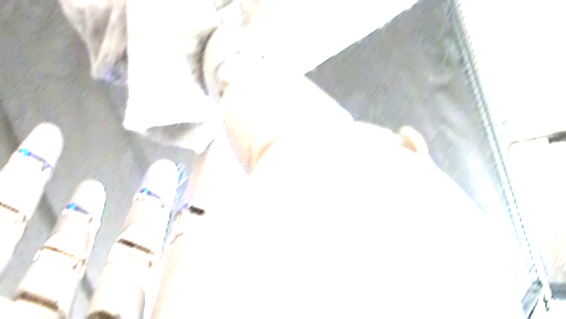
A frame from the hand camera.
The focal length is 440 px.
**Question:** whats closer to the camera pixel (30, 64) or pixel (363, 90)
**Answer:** pixel (30, 64)

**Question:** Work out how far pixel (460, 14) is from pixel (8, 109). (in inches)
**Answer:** 31.7 inches

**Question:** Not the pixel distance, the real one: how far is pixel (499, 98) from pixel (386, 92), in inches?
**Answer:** 51.5 inches

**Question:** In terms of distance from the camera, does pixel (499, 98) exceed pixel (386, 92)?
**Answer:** yes

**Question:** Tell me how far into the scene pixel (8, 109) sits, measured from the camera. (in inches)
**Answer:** 12.6 inches

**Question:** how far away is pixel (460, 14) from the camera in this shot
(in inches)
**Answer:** 36.3 inches

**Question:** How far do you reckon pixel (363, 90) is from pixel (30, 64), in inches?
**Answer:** 18.6 inches

